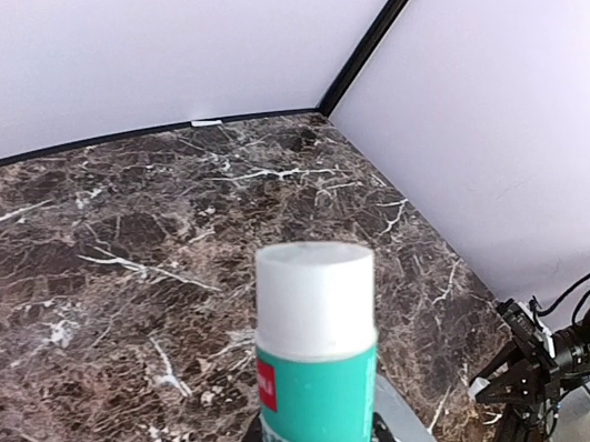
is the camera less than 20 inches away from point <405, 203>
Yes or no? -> No.
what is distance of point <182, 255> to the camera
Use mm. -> About 446 millimetres.
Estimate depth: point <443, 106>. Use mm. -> I'd estimate 771 millimetres.
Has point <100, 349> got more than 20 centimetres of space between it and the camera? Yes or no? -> Yes.
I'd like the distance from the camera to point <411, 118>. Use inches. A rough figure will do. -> Close to 33 inches.
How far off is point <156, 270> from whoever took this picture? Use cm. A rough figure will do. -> Depth: 41 centimetres.
